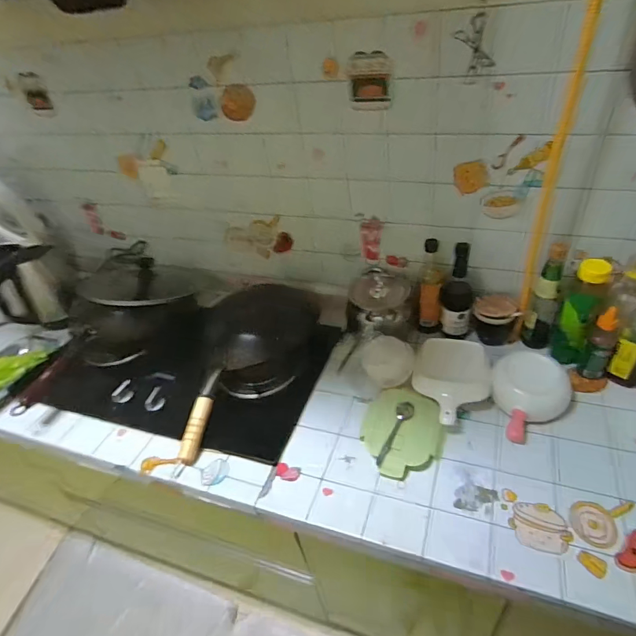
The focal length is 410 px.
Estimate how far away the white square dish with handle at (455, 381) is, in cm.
86.1
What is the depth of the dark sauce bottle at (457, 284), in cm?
95.4
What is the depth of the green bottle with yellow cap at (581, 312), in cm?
86.9
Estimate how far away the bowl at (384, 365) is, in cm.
88.4
